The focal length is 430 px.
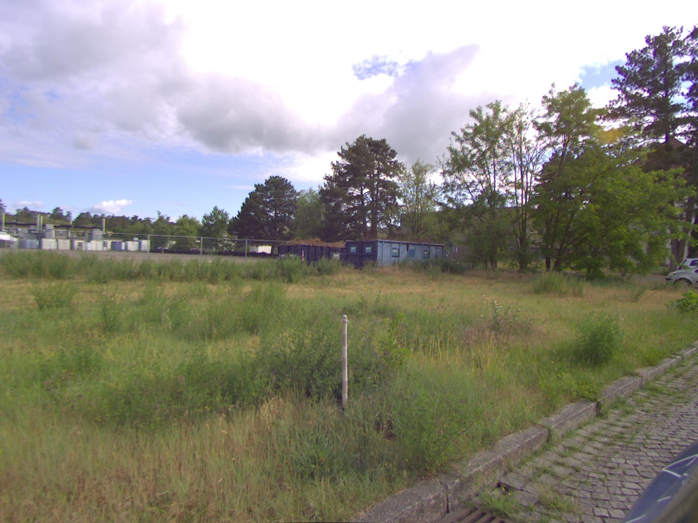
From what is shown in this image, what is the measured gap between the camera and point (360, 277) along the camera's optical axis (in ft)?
61.3

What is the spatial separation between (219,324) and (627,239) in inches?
770

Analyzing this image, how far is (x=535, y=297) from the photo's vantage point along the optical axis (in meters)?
14.6

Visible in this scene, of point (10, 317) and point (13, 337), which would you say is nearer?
point (13, 337)

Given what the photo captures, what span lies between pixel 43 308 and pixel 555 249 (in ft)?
79.7

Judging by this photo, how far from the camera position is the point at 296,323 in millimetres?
7489

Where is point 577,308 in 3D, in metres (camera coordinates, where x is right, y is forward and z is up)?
(5.99, 11.67, -1.19)

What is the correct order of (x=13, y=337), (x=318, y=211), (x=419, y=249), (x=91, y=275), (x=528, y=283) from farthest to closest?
1. (x=318, y=211)
2. (x=419, y=249)
3. (x=528, y=283)
4. (x=91, y=275)
5. (x=13, y=337)

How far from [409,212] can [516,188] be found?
127 feet

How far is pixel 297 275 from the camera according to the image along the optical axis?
16.6 meters

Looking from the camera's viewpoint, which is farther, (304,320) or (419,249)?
(419,249)

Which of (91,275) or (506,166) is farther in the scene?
(506,166)

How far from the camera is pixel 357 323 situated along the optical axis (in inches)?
313

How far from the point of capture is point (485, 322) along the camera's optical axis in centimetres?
738

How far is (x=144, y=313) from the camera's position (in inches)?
286

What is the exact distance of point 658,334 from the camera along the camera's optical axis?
787 centimetres

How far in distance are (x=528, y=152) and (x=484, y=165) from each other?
8.71ft

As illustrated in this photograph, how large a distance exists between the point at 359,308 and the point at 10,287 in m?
9.52

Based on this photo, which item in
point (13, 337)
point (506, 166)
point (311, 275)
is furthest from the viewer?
point (506, 166)

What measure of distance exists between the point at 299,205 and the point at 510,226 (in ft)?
183

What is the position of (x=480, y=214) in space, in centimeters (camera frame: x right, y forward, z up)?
(810, 2719, 281)

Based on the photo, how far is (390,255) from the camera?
2427cm

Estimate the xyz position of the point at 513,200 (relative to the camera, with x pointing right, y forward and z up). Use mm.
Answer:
(9418, 25275, 3383)
